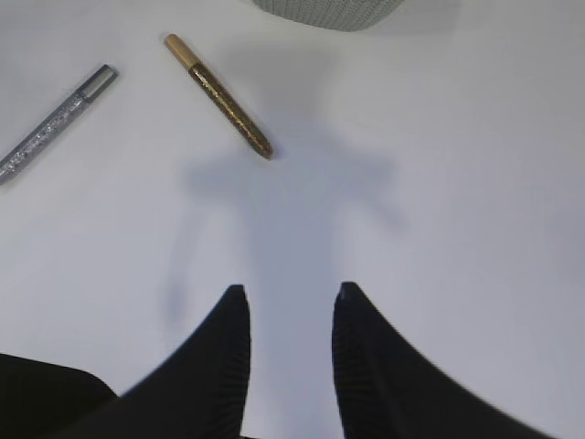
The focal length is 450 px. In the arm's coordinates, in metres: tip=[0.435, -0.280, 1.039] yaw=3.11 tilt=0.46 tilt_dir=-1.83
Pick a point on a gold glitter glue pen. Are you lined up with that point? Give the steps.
Gold glitter glue pen: at (187, 58)
Going straight down, the gripper lands at: (249, 240)
Offset right in the image ≈ -0.051 m
Offset up in the image ≈ 0.149 m
Image right, in the arm's axes = (cos(yaw), sin(yaw)) = (cos(3.11), sin(3.11)) = (-1.000, 0.032)
Image up, in the arm's axes = (-sin(yaw), cos(yaw)) = (-0.032, -1.000)
Move = offset right × image right + offset up × image up = -0.051 × (-1.000, 0.032) + 0.149 × (-0.032, -1.000) = (0.046, -0.151) m
Target = tip + move = (0.435, -0.280) + (0.046, -0.151) = (0.481, -0.431) m
Distance to move = √(0.046² + (-0.151)²) = 0.158 m
Lined up (within 0.02 m)? 0.158 ≥ 0.02, so no
